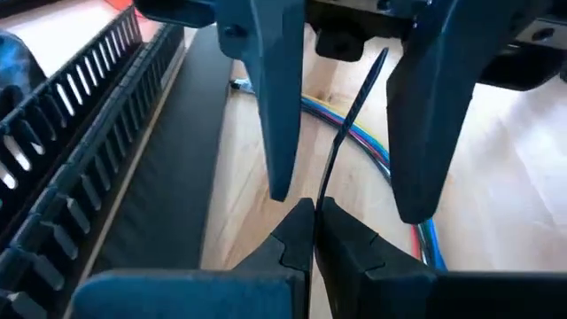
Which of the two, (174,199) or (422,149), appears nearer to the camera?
(422,149)

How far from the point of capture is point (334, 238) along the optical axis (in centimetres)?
7.7

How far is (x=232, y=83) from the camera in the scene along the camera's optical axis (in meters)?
0.285

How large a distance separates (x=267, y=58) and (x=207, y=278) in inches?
2.44

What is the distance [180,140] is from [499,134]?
0.978 ft

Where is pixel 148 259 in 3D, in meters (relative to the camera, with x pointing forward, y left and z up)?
(0.147, 0.071, -0.050)

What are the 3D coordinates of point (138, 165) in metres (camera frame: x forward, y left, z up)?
(0.193, 0.099, -0.002)

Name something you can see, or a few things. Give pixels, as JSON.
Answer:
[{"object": "thin black ziptie", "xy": [347, 120]}]

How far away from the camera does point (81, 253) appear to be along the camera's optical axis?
0.459 feet

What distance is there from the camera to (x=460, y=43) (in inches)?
2.94

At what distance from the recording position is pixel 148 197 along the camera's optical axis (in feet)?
0.575

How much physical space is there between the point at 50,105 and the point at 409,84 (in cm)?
21.2

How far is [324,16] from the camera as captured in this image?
118 mm

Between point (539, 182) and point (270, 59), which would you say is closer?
point (270, 59)

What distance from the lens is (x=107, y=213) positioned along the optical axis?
0.531ft

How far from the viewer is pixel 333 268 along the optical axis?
80 mm

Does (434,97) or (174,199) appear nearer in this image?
(434,97)

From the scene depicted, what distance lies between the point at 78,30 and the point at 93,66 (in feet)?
0.575
